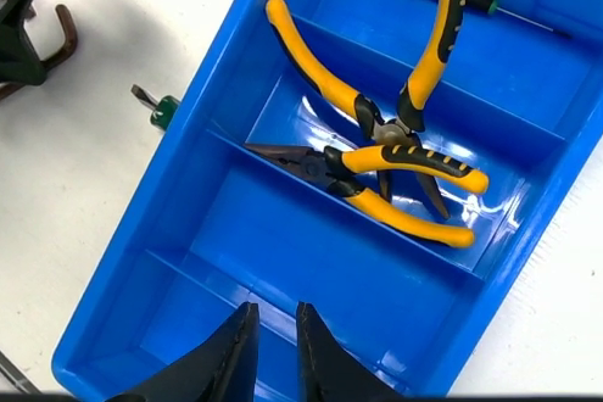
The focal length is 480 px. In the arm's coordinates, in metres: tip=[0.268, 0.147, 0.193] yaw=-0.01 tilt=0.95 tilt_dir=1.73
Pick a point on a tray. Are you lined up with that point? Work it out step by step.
Tray: at (219, 229)
Going straight down, the gripper lands at: (347, 298)
Gap right in the image ≈ -0.091 m
Gap up in the image ≈ 0.047 m
Image right, in the arm's axes = (cos(yaw), sin(yaw)) = (cos(-0.01), sin(-0.01)) = (1.000, -0.010)
Image up, in the arm's axes = (-sin(yaw), cos(yaw)) = (0.010, 1.000)
Move = gap right · image right + gap up · image up = -0.091 · (1.000, -0.010) + 0.047 · (0.010, 1.000) = (-0.091, 0.048) m
New position = tip + move = (0.268, 0.147) + (-0.091, 0.048) = (0.177, 0.195) m
Length of the move = √((-0.091)² + 0.048²) = 0.103 m
Lined up (within 0.02 m)? 0.103 ≥ 0.02, so no
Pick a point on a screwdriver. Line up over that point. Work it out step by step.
Screwdriver: at (480, 0)
Going straight down, the gripper lands at: (347, 298)
Gap right in the image ≈ 0.085 m
Gap up in the image ≈ 0.188 m
Image right, in the arm's axes = (cos(yaw), sin(yaw)) = (cos(-0.01), sin(-0.01)) = (1.000, -0.010)
Image up, in the arm's axes = (-sin(yaw), cos(yaw)) = (0.010, 1.000)
Move = gap right · image right + gap up · image up = 0.085 · (1.000, -0.010) + 0.188 · (0.010, 1.000) = (0.087, 0.187) m
New position = tip + move = (0.268, 0.147) + (0.087, 0.187) = (0.355, 0.334) m
Length of the move = √(0.087² + 0.187²) = 0.206 m
Already lined up (within 0.02 m)? 0.206 ≥ 0.02, so no
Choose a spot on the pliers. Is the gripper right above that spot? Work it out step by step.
Pliers: at (330, 168)
Going straight down, the gripper lands at: (347, 298)
Gap right in the image ≈ -0.007 m
Gap up in the image ≈ 0.080 m
Image right, in the arm's axes = (cos(yaw), sin(yaw)) = (cos(-0.01), sin(-0.01)) = (1.000, -0.010)
Image up, in the arm's axes = (-sin(yaw), cos(yaw)) = (0.010, 1.000)
Move = gap right · image right + gap up · image up = -0.007 · (1.000, -0.010) + 0.080 · (0.010, 1.000) = (-0.006, 0.080) m
New position = tip + move = (0.268, 0.147) + (-0.006, 0.080) = (0.262, 0.227) m
Length of the move = √((-0.006)² + 0.080²) = 0.080 m
Lined up (within 0.02 m)? 0.080 ≥ 0.02, so no
